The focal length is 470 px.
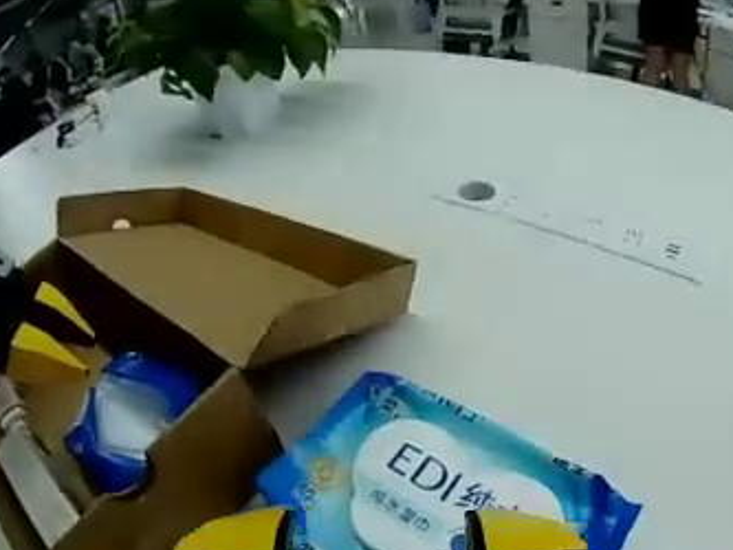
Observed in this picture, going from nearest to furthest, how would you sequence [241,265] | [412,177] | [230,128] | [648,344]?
[648,344], [241,265], [412,177], [230,128]

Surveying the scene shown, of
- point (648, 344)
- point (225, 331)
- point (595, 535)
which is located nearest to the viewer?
point (595, 535)

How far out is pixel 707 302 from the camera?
31.0 cm

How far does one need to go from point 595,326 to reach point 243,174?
48.1 centimetres

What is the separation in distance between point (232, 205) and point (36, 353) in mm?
266

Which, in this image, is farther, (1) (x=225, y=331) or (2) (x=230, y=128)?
(2) (x=230, y=128)

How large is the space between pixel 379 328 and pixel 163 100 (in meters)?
1.103

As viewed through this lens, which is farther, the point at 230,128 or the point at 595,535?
the point at 230,128

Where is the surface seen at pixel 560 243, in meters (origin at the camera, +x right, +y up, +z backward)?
(0.176, 0.031, -0.396)

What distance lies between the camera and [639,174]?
48.0cm

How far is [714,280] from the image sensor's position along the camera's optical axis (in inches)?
12.92

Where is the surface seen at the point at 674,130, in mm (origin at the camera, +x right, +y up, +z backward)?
(473, 233, -579)

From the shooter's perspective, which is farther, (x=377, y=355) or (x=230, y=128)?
(x=230, y=128)

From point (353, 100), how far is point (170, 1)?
36.7 cm

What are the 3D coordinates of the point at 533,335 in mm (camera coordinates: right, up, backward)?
(120, -43, -317)

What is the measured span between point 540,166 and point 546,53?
8.887 ft

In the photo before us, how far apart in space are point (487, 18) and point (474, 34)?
6.46 inches

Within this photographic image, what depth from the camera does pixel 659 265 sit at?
0.354 meters

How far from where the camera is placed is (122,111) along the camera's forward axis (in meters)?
1.166

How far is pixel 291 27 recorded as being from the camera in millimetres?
617

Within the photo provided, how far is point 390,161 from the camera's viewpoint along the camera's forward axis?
567 mm

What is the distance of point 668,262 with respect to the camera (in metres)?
0.355

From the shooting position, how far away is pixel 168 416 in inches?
9.43
